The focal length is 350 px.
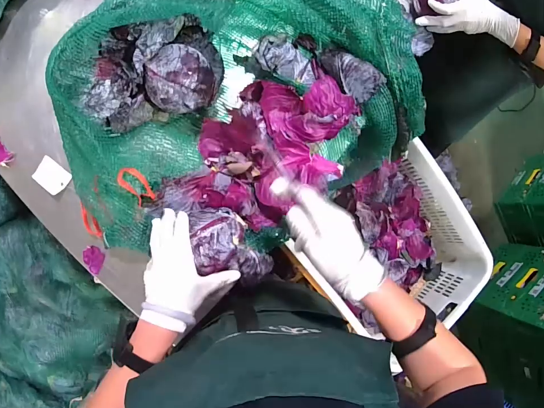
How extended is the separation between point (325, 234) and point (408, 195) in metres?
0.65

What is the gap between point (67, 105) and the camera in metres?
0.39

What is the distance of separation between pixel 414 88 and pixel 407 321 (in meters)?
0.36

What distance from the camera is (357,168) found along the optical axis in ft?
2.20

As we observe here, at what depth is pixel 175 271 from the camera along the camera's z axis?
42.1 cm

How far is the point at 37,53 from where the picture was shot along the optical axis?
1.671 ft

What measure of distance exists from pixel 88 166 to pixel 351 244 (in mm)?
372

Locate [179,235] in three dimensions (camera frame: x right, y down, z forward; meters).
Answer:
(-0.118, 0.042, 0.436)

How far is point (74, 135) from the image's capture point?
0.42 m

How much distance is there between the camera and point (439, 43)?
59.6 cm

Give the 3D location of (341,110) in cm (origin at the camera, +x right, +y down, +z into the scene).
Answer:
(11.3, -14.3, 52.9)

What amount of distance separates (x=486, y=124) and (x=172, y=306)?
5.198 ft

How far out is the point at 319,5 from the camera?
47.3 cm

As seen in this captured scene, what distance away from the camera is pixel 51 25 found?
0.52 metres

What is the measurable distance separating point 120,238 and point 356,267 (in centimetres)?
33.1

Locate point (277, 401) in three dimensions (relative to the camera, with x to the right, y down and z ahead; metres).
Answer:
(0.011, 0.148, 0.232)

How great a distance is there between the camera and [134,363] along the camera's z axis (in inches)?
14.10
